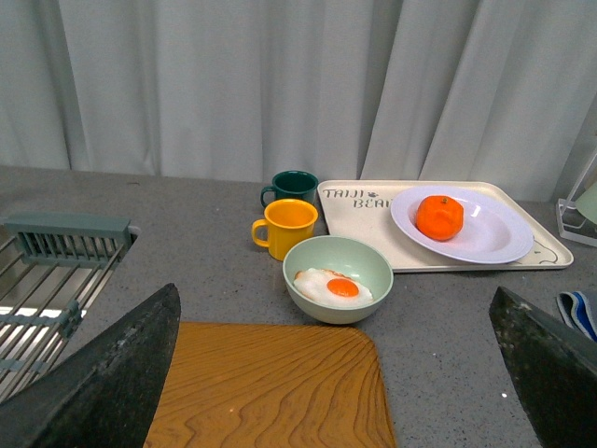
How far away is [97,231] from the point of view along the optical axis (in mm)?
591

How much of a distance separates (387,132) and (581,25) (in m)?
0.333

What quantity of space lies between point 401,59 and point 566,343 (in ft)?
2.060

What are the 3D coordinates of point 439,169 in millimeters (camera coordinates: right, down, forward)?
(283, -120, 741)

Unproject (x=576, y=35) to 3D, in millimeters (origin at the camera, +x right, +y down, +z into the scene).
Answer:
(448, -311, 593)

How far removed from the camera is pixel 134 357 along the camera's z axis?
7.6cm

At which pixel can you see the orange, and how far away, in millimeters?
(438,217), 583 millimeters

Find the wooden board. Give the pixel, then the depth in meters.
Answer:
(271, 386), 0.368 meters

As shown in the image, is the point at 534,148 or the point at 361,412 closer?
the point at 361,412

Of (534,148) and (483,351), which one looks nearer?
(483,351)

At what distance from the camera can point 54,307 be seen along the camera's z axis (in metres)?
0.531

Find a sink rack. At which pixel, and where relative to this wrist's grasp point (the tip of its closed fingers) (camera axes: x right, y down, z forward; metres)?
[56, 271], offset (-0.404, 0.046, 0.502)

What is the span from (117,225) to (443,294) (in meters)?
0.510

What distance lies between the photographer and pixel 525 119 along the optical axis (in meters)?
0.675

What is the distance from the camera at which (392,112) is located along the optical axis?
0.666 metres

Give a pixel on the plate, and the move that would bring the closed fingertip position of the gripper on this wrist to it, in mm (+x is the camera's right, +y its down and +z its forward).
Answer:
(494, 238), offset (325, -6, 527)

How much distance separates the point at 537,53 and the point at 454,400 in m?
0.573

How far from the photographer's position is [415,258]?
578 millimetres

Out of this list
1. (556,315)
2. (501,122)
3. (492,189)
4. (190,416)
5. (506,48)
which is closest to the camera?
(190,416)

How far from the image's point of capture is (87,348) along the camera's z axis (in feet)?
0.238

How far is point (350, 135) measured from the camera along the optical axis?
2.294 ft
